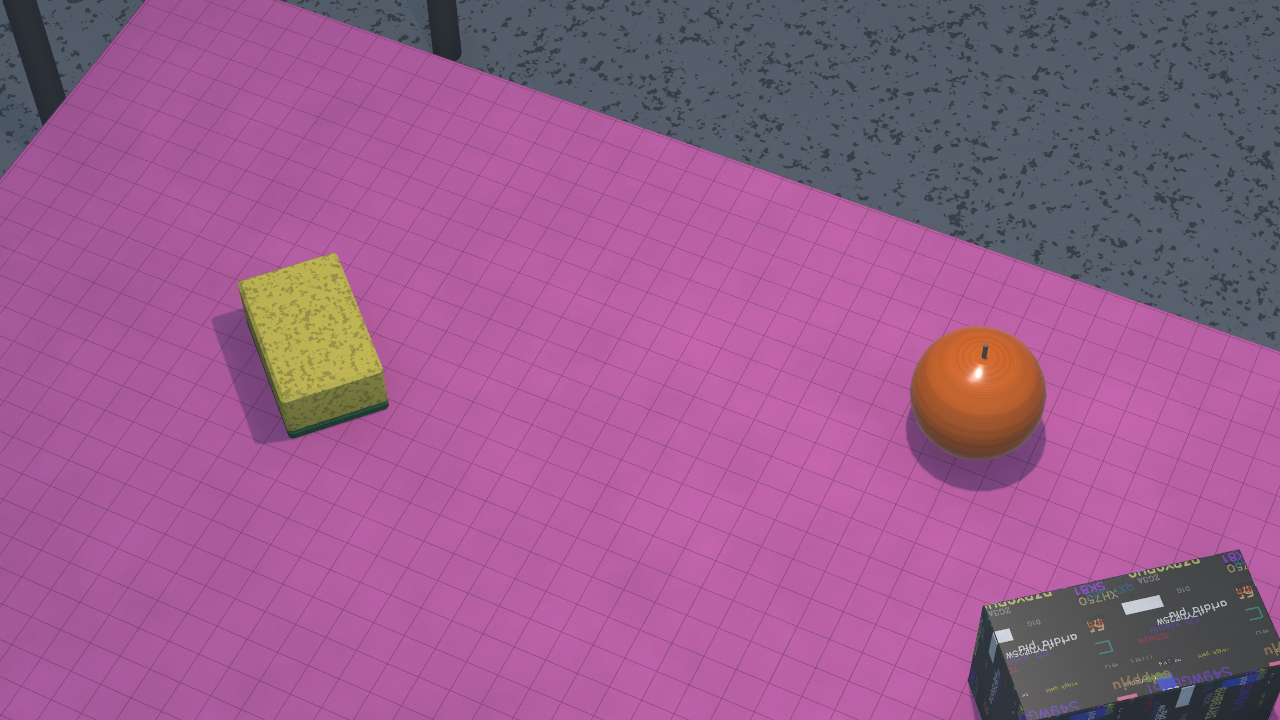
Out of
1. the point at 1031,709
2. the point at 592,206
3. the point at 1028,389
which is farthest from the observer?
the point at 592,206

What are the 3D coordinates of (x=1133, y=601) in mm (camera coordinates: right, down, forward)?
(233, 114, 1159)

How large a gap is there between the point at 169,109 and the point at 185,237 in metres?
0.099

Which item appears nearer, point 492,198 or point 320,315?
point 320,315

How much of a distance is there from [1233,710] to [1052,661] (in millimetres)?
97

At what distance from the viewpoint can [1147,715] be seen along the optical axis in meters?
1.147

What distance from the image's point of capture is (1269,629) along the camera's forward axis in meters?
1.149

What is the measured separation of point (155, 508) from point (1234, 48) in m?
1.451

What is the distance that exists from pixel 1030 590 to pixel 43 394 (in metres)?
0.537

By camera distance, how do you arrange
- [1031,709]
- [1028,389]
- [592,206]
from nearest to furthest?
[1031,709]
[1028,389]
[592,206]

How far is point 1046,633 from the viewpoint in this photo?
115.0cm

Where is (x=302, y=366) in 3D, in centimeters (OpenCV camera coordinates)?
(-17.8, 0.3, 129.4)

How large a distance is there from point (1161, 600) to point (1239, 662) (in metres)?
0.046

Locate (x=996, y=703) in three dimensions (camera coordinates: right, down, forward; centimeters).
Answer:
(17.0, 16.4, 117.1)

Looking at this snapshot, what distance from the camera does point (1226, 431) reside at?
1.306m

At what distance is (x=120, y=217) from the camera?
4.600 ft

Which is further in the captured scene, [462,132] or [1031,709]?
[462,132]

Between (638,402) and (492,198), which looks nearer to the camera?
(638,402)

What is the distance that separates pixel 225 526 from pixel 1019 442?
0.414m

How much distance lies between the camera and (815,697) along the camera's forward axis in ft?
3.992

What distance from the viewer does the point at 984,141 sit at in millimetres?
2344

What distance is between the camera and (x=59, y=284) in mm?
1375

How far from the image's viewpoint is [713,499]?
1.285m
